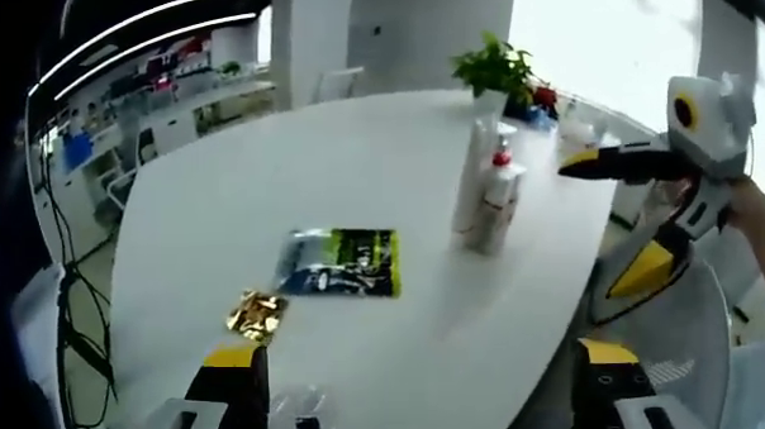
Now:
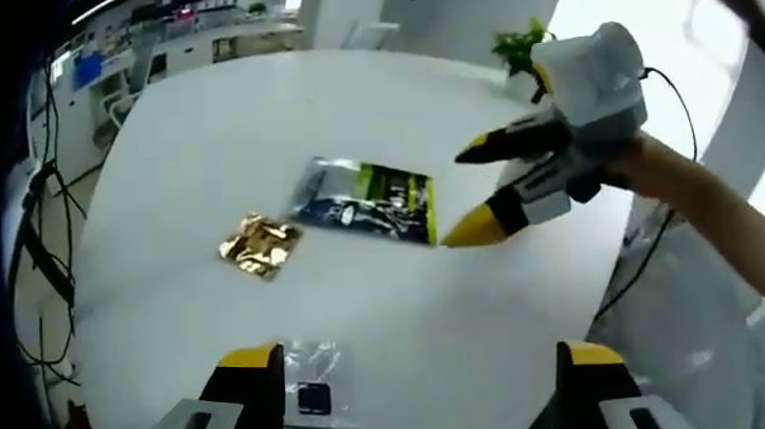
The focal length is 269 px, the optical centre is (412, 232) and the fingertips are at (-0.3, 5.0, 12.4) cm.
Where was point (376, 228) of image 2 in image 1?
[346, 289]
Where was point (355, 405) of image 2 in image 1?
out of view
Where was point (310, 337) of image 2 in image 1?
[302, 384]
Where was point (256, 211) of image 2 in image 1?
[250, 288]
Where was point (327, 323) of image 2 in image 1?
[314, 372]
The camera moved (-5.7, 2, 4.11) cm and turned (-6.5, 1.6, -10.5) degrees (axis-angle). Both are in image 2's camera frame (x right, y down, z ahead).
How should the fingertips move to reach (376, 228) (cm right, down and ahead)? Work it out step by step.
Match in image 1: (346, 289)
Lens distortion: too large to triangulate
Depth: about 26.4 cm
Right of the camera = (x - centre x) * depth / focal length = (376 - 412) * 26.4 / 269 = -3.5 cm
Down from the camera = (y - centre y) * depth / focal length = (228 - 232) * 26.4 / 269 = -0.4 cm
From the fingertips = (right, down, depth) - fingertips = (-3.5, -0.4, 26.4) - (-0.3, 5.0, 12.4) = (-3.2, -5.4, 14.0) cm
Is that point where the fingertips would close? no
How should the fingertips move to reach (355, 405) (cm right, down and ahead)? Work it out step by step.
Match in image 1: out of view, so can't triangulate
Depth: about 15.0 cm
Right of the camera: about -3.9 cm
Down from the camera: about 11.6 cm
From the fingertips = (right, down, depth) - fingertips = (-3.9, 11.6, 15.0) - (-0.3, 5.0, 12.4) = (-3.6, 6.6, 2.6) cm
Is that point where the fingertips would close? no
